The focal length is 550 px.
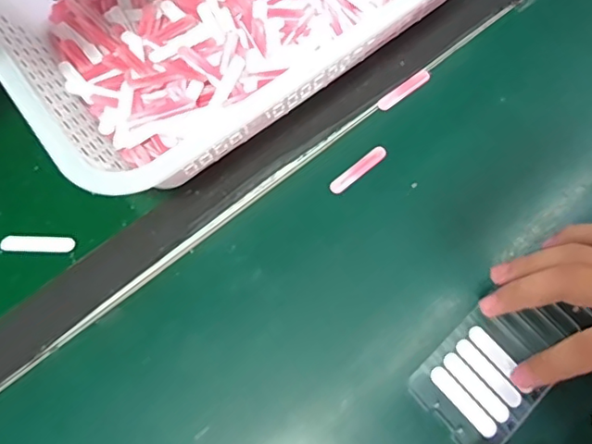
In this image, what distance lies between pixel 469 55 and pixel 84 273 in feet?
1.101

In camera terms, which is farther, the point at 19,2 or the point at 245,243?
the point at 19,2

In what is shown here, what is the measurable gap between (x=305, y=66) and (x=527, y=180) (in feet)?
0.647

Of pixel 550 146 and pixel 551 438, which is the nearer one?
pixel 551 438

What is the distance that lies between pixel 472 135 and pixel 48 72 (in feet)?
1.070

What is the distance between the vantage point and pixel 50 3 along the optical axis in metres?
0.494

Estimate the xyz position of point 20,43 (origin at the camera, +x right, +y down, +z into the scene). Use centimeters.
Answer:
(-20.2, -13.6, 44.2)

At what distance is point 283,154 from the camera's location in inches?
16.94

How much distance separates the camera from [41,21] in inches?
19.54

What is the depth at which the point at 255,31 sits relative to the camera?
0.452 meters

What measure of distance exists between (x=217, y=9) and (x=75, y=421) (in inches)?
12.35

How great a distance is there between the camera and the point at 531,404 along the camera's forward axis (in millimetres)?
343

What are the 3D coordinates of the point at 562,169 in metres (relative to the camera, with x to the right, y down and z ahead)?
(0.203, -0.039, 0.393)

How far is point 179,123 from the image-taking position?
1.455 ft

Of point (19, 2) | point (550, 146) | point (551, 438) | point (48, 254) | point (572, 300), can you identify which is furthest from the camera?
point (19, 2)

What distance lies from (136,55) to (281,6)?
120 millimetres

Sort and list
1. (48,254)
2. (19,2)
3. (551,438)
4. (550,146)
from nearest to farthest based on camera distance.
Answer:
(551,438), (550,146), (48,254), (19,2)

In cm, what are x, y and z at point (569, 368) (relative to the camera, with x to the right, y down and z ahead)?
(15.1, 8.1, 29.6)

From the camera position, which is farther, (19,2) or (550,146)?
(19,2)

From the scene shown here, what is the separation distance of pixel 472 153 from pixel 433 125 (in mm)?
38

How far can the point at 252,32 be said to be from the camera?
45.2 cm

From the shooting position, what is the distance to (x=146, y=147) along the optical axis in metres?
0.439

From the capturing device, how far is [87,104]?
1.488 ft
